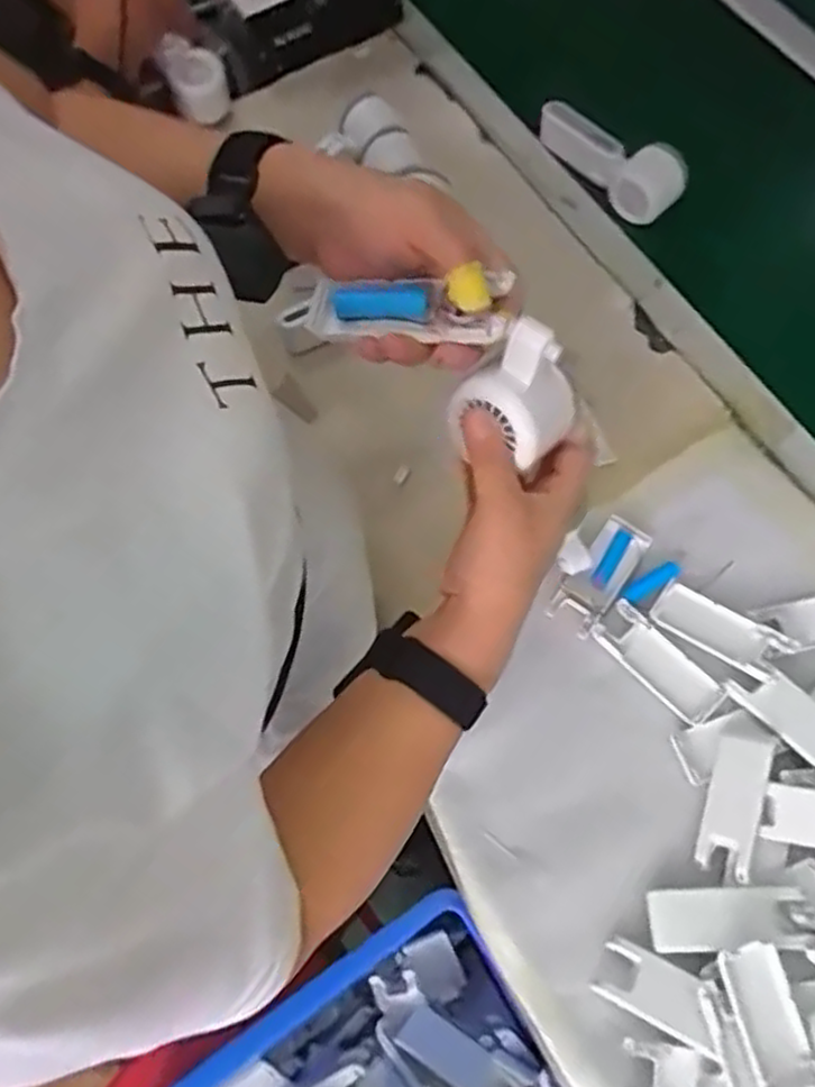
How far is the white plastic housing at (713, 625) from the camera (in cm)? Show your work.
Endpoints: (654, 603), (775, 669)
True span ≈ 10.9 cm
Apparent span = sqrt((775 - 654)^2 + (669 - 603)^2) = 138 px
Focal length ≈ 790 px
Distance = focal length * true span / apparent span = 790 * 10.9 / 138 = 62.4 cm
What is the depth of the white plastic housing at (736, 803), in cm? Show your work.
Endpoints: (756, 730), (725, 880)
True span ≈ 11.1 cm
Apparent span = sqrt((756 - 725)^2 + (880 - 730)^2) = 153 px
Distance = focal length * true span / apparent span = 790 * 11.1 / 153 = 57.3 cm
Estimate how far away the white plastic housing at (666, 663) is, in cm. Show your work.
Endpoints: (604, 617), (712, 714)
True span ≈ 11.5 cm
Apparent span = sqrt((712 - 604)^2 + (714 - 617)^2) = 145 px
Distance = focal length * true span / apparent span = 790 * 11.5 / 145 = 62.7 cm
